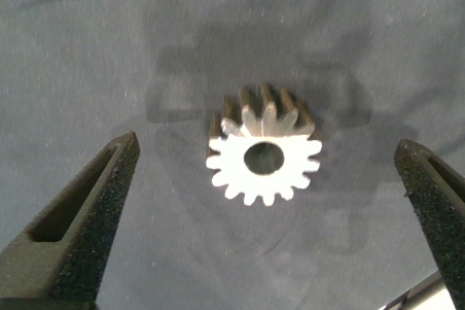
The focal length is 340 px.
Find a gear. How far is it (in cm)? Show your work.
Location: (261, 150)
Edge pixels: (209, 139), (318, 152)
Size in pixels = sqrt((318 - 209)^2 + (152 - 139)^2) = 110 px
Real size: about 4.1 cm
Distance from the camera = focal length * real size / size in pixels = 340 * 4.1 / 110 = 12.7 cm
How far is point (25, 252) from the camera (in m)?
0.072
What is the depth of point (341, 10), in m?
0.121
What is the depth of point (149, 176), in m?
0.154
